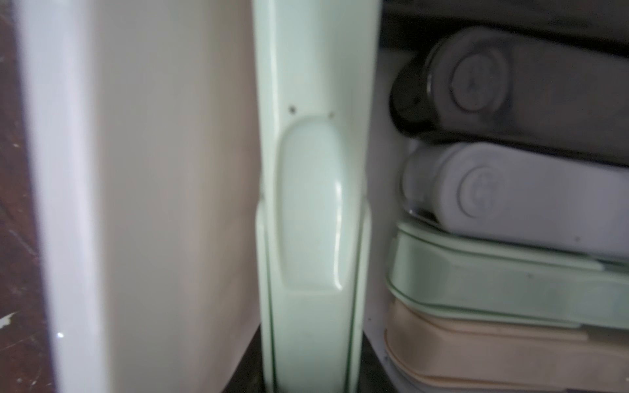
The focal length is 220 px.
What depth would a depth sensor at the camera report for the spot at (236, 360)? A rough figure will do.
About 0.11 m

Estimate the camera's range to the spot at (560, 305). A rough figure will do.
About 0.08 m

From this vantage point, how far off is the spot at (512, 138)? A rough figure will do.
About 0.07 m

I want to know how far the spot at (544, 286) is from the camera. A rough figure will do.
About 0.08 m

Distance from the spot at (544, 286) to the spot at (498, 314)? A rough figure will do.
About 0.02 m

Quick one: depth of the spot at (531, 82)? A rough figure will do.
About 0.07 m

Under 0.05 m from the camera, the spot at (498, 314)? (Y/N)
N

